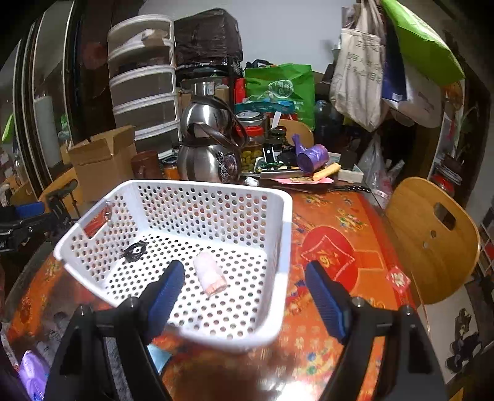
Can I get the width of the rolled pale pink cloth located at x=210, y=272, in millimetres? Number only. 37
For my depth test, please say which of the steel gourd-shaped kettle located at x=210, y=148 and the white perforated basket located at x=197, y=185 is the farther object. steel gourd-shaped kettle
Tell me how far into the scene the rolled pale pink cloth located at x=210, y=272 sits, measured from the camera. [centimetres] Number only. 25.8
